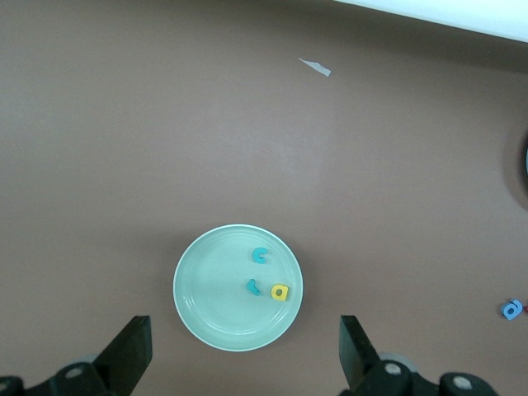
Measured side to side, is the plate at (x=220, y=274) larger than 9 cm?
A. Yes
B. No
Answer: A
